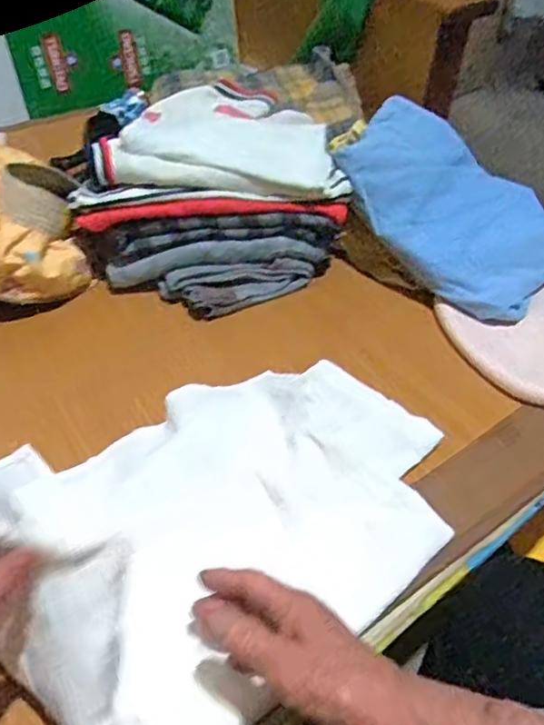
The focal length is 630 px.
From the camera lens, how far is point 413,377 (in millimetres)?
654

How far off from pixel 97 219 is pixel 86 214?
0.012m

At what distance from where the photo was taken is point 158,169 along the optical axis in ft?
2.169

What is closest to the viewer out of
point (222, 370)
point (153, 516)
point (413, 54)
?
point (153, 516)

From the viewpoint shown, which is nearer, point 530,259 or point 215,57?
point 530,259

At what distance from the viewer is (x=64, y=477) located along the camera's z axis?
57.5cm

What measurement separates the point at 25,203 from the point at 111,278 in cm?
12.2

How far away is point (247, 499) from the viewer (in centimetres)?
54.4

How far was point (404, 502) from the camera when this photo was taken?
1.737ft

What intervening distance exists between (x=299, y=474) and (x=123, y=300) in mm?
336

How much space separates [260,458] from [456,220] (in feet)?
1.229

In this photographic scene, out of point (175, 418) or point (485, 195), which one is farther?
point (485, 195)

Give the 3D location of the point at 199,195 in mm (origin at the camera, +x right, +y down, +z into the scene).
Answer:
(-79, -180, 674)

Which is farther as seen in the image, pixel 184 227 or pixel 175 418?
pixel 184 227

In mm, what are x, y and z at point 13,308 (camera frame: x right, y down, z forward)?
(-288, -60, 701)

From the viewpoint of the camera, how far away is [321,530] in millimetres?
528

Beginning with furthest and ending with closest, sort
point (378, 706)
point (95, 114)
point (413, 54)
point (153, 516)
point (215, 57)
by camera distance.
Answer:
point (215, 57) > point (95, 114) > point (413, 54) > point (153, 516) > point (378, 706)

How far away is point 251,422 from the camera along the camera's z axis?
573 millimetres

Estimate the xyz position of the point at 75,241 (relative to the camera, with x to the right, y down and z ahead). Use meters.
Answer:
(-0.225, -0.139, 0.718)

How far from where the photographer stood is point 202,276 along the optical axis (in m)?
0.717

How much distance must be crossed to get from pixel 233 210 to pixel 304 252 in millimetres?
95

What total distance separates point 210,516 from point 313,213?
1.151ft

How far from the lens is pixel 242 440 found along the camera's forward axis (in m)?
0.566
